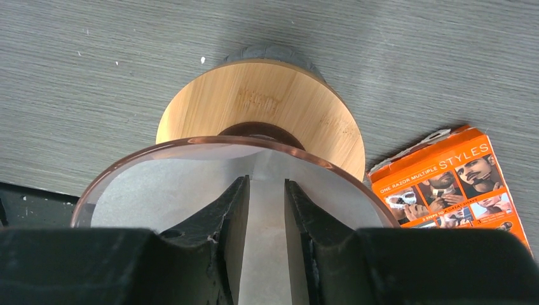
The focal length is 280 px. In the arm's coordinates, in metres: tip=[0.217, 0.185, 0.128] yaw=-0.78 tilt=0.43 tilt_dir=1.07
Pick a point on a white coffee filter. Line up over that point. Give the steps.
White coffee filter: at (158, 190)
Where the gripper would land: (265, 184)
Offset right in the picture ≈ -0.042 m
Offset up in the picture ≈ 0.013 m, after correcting for the viewing angle (in raw pixels, the point is below the landing spot)
Picture right, in the arm's axes = (cos(yaw), sin(yaw)) = (cos(-0.78), sin(-0.78)) = (0.711, -0.703)
Picture up, in the arm's axes = (-sin(yaw), cos(yaw)) = (0.703, 0.711)
Move = offset right * picture right + offset up * picture up = -0.042 * (0.711, -0.703) + 0.013 * (0.703, 0.711) = (-0.021, 0.039) m
Target = tip + move = (0.217, 0.185) + (-0.021, 0.039) = (0.196, 0.224) m
Distance to move = sqrt((-0.021)^2 + 0.039^2) = 0.044 m
Lined up already (within 0.02 m)? 0.044 >= 0.02, so no
